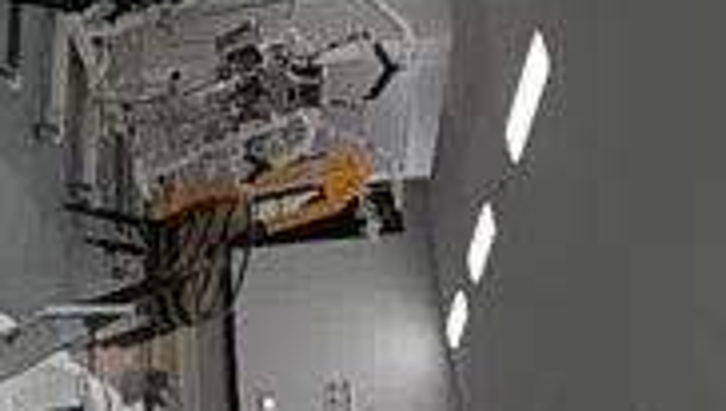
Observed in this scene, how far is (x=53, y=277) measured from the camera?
3.60m

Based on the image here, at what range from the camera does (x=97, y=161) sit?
14.637ft

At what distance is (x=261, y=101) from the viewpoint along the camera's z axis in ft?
14.13

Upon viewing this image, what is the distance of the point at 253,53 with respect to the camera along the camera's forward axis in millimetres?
4176
